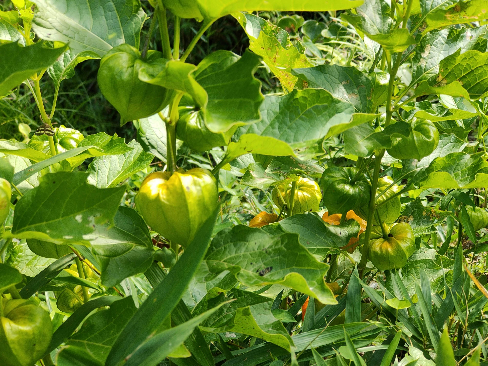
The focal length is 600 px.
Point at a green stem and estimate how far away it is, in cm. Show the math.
Pixel: (371, 212)
Edge pixels: (361, 277), (379, 150)
Span in the image = √((379 − 361)² + (277 − 150)²) = 128 px
Physical span ≈ 10.0 cm
Depth = focal length × physical span / span in the image = 600 × 10.0 / 128 = 46.9 cm
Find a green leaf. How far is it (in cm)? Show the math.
Pixel: (303, 117)
Edge pixels: (237, 129), (375, 114)
Span in the image = √((375 − 237)² + (129 − 114)²) = 139 px
Physical span ≈ 8.6 cm
Depth = focal length × physical span / span in the image = 600 × 8.6 / 139 = 37.1 cm
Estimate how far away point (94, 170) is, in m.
0.500
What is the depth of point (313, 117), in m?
0.371
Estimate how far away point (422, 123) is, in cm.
43.1
